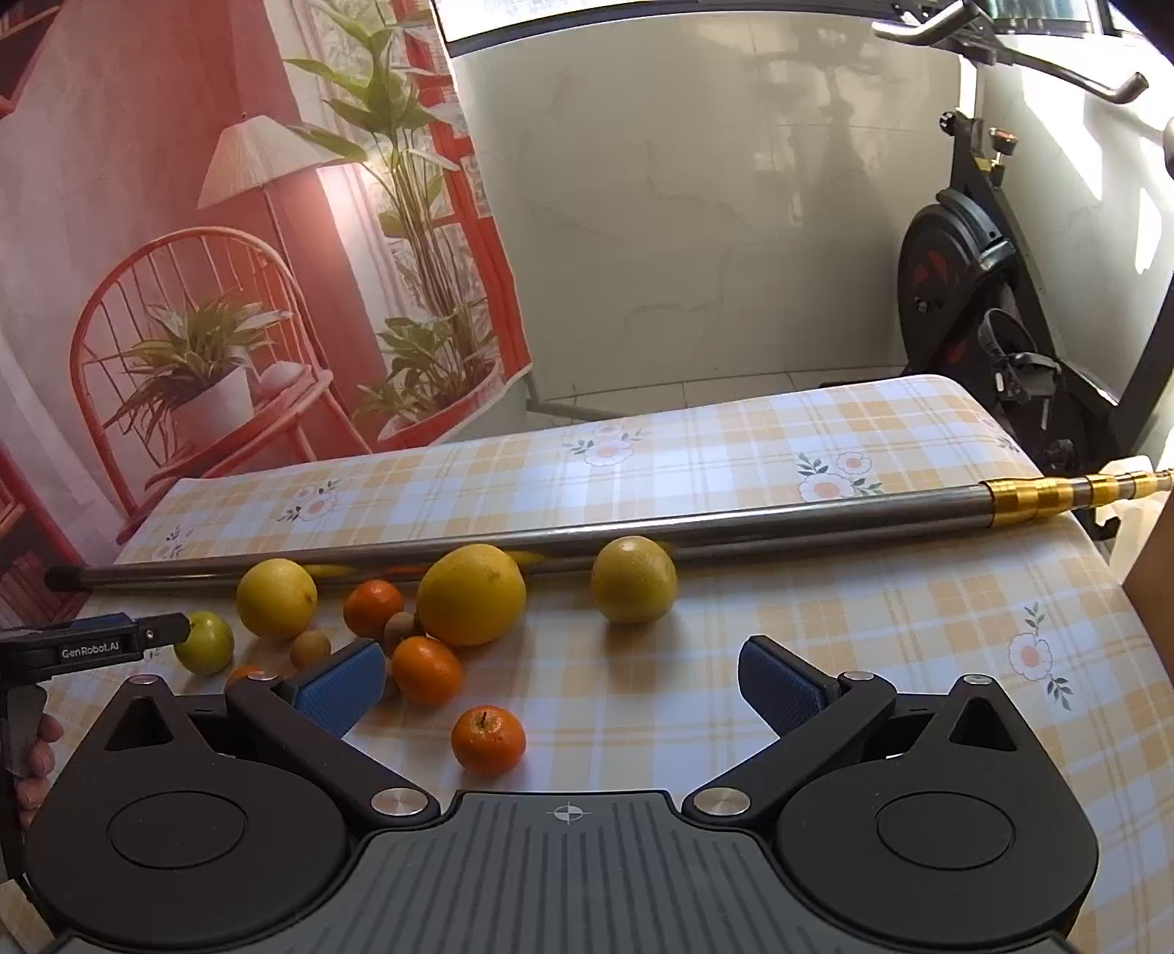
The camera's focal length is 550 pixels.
> Would a gripper entering from the left border of the photo reach the apple sooner than one entering from the right border?
[a] no
[b] yes
[b] yes
> If paper is unrolled rightward across the image from beyond both, which of the apple or the lone yellow citrus vanishes under it second?
[a] the lone yellow citrus
[b] the apple
[a] the lone yellow citrus
